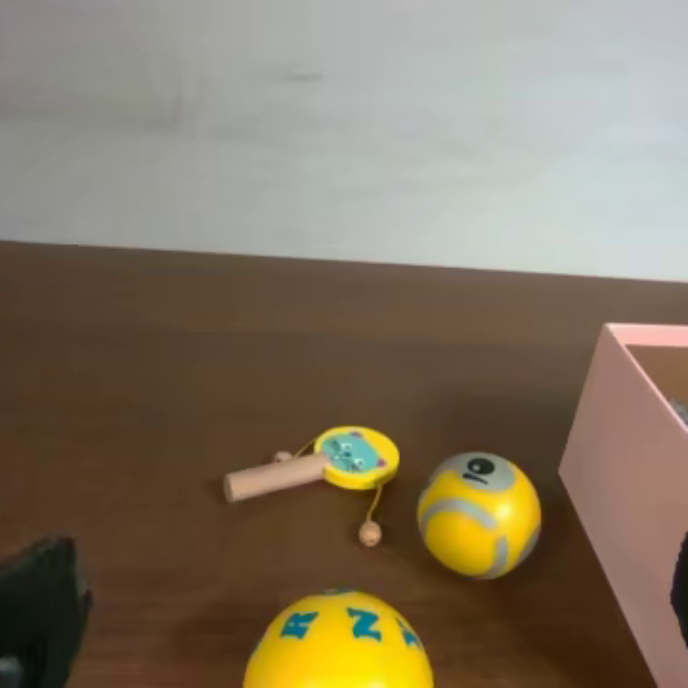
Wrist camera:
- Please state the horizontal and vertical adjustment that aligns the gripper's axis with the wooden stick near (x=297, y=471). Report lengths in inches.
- The in-plane displacement from the gripper axis to the wooden stick near (x=297, y=471) amounts to 1.9in to the left and 5.4in down.
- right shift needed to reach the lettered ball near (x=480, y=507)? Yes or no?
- Yes
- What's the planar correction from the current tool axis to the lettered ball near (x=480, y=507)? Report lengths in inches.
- Aligning the claw with the lettered ball near (x=480, y=507) in the end effector's frame takes 1.7in to the right and 4.4in down.
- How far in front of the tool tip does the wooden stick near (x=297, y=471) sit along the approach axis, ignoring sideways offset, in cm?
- 20.2cm in the pointing direction.
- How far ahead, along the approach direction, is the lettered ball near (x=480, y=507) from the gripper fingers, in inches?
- 5.6in ahead.
